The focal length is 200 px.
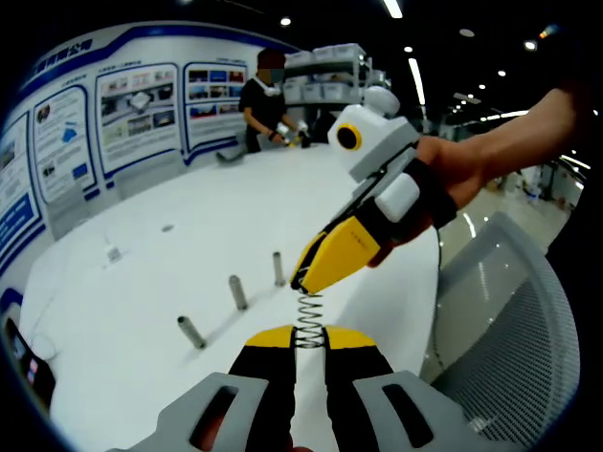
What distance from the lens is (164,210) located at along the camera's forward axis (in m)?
0.559

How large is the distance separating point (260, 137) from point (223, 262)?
1.331 meters

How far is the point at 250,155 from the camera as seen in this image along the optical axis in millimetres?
1327

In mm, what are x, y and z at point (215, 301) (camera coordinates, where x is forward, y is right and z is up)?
(266, -126, -110)

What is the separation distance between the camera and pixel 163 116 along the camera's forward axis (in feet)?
4.952

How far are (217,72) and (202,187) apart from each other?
211.1 centimetres

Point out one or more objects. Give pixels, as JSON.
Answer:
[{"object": "spring", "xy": [309, 315]}]

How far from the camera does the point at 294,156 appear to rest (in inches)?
47.64

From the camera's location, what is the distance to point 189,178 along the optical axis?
35.15 inches

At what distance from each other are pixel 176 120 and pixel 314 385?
240.5cm

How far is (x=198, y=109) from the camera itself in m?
1.830

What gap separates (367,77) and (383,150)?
295.3cm

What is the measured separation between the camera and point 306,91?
2270 mm

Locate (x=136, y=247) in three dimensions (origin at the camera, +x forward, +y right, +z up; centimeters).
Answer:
(37.5, -40.5, -5.0)

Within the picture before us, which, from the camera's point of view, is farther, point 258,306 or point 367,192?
point 258,306

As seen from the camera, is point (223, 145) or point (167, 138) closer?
point (167, 138)

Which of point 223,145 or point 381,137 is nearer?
point 381,137

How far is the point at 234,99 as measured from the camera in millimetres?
2166
